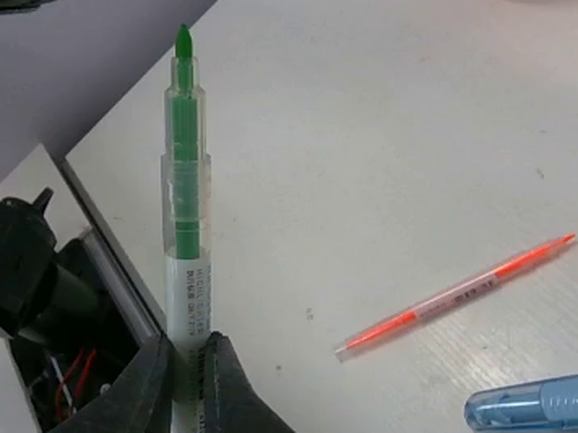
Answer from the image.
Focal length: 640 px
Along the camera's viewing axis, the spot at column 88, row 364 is 47.2 cm out.
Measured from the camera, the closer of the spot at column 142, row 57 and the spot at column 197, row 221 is the spot at column 197, row 221.
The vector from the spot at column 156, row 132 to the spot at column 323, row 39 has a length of 18.1 cm.
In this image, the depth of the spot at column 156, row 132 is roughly 62.1 cm.
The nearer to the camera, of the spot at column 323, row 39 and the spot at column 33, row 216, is the spot at column 33, row 216.
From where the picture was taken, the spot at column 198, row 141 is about 12.4 cm away.
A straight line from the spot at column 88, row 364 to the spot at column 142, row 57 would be 39.8 cm long.
